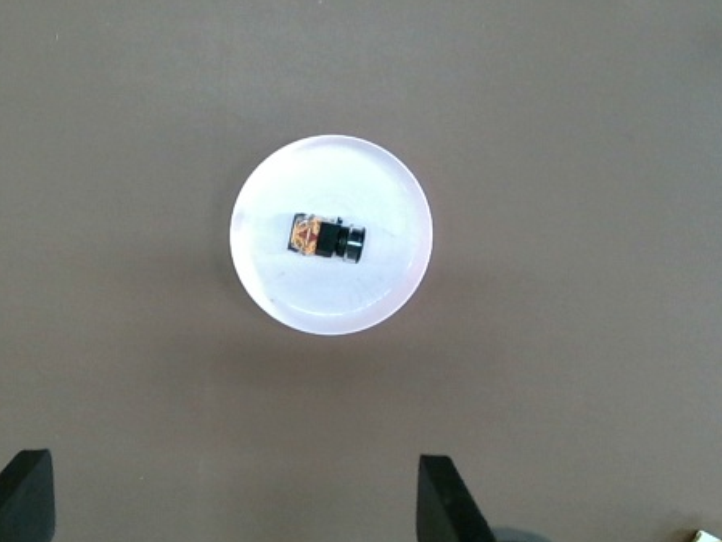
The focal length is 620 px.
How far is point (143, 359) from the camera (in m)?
0.610
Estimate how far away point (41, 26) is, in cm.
56.1
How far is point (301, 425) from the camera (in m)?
0.617
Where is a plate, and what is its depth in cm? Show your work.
Location: (333, 177)
Edge pixels: (230, 234), (431, 234)
Size in pixels = 431 − 230 = 201 px
True size ≈ 18.5 cm
Depth = focal length × true size ÷ size in pixels = 620 × 18.5 ÷ 201 = 57.1 cm
